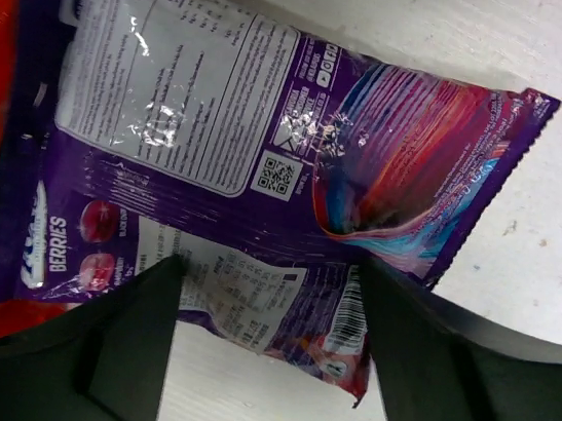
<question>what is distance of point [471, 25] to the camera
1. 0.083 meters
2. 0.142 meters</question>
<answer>2</answer>
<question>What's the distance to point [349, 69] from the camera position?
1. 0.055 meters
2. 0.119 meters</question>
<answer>2</answer>
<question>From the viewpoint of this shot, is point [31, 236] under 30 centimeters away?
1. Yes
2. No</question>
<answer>1</answer>
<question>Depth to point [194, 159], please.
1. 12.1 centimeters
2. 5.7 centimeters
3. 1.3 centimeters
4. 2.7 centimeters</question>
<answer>1</answer>
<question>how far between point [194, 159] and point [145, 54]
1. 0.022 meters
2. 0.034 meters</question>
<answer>2</answer>
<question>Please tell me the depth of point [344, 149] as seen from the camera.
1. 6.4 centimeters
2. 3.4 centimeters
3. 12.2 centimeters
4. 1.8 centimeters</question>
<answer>3</answer>
